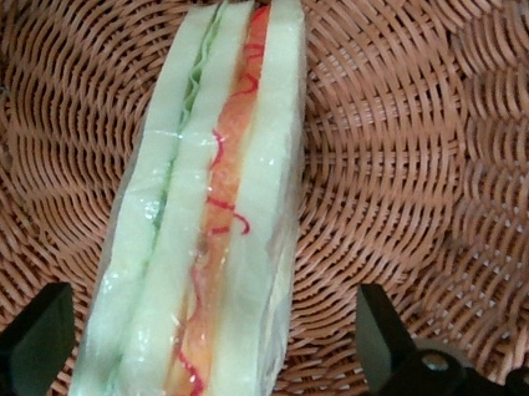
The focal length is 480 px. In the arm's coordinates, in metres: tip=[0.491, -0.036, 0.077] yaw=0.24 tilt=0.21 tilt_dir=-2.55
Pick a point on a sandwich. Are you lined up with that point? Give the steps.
Sandwich: pixel (215, 229)
Where the gripper would land: (219, 291)
Offset right in the image ≈ 0.004 m
Offset up in the image ≈ 0.030 m
Image right, in the arm's axes = (cos(yaw), sin(yaw)) = (cos(0.24), sin(0.24)) = (0.971, 0.238)
Image up, in the arm's axes = (-sin(yaw), cos(yaw)) = (-0.238, 0.971)
Move = offset right * image right + offset up * image up = 0.004 * (0.971, 0.238) + 0.030 * (-0.238, 0.971) = (-0.003, 0.030) m
Target = tip + move = (0.491, -0.036) + (-0.003, 0.030) = (0.488, -0.006) m
Distance to move = sqrt((-0.003)^2 + 0.030^2) = 0.030 m
Lined up (within 0.02 m)? 0.030 >= 0.02, so no
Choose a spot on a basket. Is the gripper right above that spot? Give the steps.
Basket: pixel (449, 82)
Where the gripper would land: (219, 291)
Offset right in the image ≈ 0.081 m
Offset up in the image ≈ 0.063 m
Image right, in the arm's axes = (cos(yaw), sin(yaw)) = (cos(0.24), sin(0.24)) = (0.971, 0.238)
Image up, in the arm's axes = (-sin(yaw), cos(yaw)) = (-0.238, 0.971)
Move = offset right * image right + offset up * image up = 0.081 * (0.971, 0.238) + 0.063 * (-0.238, 0.971) = (0.064, 0.080) m
Target = tip + move = (0.491, -0.036) + (0.064, 0.080) = (0.555, 0.044) m
Distance to move = sqrt(0.064^2 + 0.080^2) = 0.102 m
Lined up (within 0.02 m)? 0.102 >= 0.02, so no
